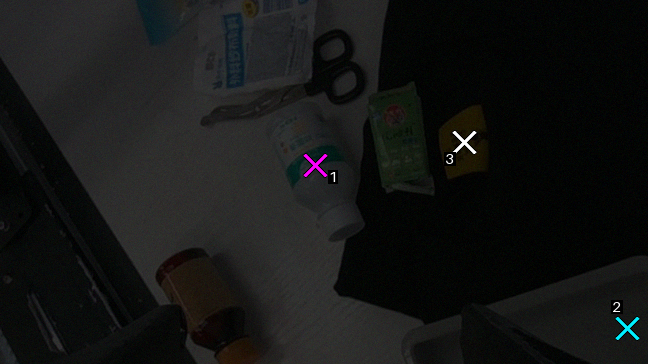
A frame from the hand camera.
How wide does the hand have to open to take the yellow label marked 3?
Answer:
3.0cm
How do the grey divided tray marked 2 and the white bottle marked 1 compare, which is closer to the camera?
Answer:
the grey divided tray
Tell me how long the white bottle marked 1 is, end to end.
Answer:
10.5cm
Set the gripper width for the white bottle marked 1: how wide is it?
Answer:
4.5cm
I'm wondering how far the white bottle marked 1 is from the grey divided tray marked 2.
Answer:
21.9cm
